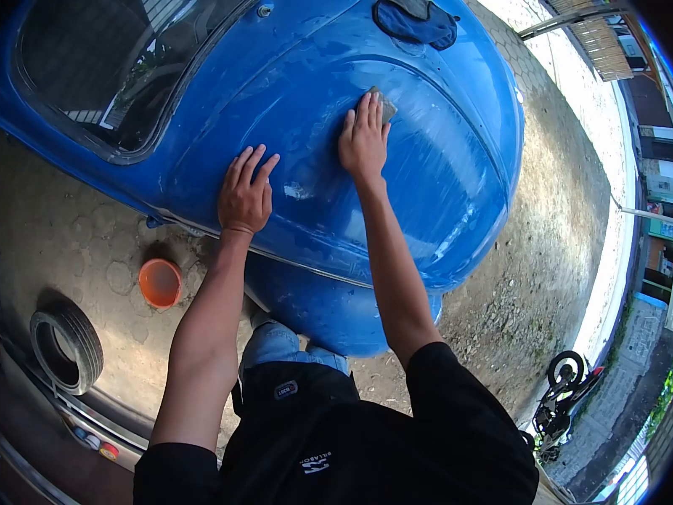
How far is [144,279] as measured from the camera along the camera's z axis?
97.3 centimetres

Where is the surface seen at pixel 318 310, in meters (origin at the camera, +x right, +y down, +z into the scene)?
(-0.050, 0.162, 0.711)

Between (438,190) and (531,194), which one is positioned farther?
(531,194)

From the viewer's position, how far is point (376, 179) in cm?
39.1

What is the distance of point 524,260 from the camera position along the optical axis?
1.850m

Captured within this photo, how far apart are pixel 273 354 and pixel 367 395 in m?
1.384

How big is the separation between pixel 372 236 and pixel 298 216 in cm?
15.1

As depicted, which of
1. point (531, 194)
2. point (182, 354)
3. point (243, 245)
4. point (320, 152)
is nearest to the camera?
point (182, 354)

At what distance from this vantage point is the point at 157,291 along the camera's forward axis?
101.6 cm

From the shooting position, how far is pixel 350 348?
0.786 m

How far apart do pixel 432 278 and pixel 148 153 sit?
2.564ft

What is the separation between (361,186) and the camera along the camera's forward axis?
1.270 feet

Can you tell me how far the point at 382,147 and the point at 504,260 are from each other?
1875mm

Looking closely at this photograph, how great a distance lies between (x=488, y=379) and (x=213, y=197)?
2615mm

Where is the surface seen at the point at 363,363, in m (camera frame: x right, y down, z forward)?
(0.179, 0.714, 1.562)

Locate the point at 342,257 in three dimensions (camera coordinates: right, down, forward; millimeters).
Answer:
(12, 10, 529)

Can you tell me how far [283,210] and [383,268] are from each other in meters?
0.206

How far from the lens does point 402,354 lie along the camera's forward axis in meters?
0.335

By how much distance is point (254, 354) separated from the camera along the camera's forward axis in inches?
21.32

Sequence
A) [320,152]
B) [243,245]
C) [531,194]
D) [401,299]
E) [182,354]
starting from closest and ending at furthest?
[182,354] < [401,299] < [243,245] < [320,152] < [531,194]

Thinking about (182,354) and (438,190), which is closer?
(182,354)

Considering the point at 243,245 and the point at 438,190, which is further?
the point at 438,190

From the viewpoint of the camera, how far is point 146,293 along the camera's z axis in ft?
3.266
